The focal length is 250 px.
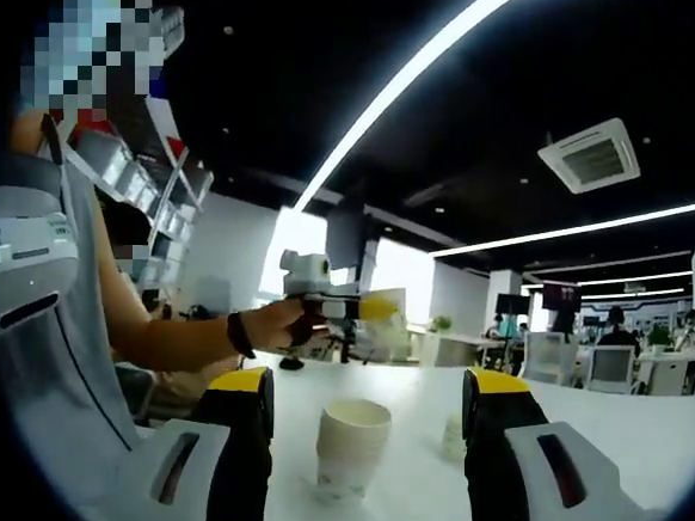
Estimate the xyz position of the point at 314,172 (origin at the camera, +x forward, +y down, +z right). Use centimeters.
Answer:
(380.6, -138.0, -52.9)

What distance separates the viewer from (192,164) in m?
2.923

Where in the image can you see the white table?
[639, 427]

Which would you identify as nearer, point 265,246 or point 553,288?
point 553,288

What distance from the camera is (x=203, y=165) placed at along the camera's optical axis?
3461 millimetres

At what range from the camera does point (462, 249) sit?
500.5 cm

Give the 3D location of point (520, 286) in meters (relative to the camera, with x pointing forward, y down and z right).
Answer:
(5.783, 0.731, 4.731)

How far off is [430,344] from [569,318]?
267.5cm

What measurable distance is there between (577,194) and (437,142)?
204.2 cm

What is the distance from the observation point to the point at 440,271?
6.370 meters

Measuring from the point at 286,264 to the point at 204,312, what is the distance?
238.5 cm

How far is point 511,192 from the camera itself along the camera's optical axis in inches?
112.13

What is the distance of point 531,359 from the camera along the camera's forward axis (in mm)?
1689

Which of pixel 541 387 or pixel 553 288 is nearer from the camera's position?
pixel 541 387

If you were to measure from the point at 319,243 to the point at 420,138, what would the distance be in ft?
11.217

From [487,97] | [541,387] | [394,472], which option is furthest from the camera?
[487,97]

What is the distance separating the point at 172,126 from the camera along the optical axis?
2301 mm

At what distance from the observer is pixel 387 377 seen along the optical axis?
85.9cm
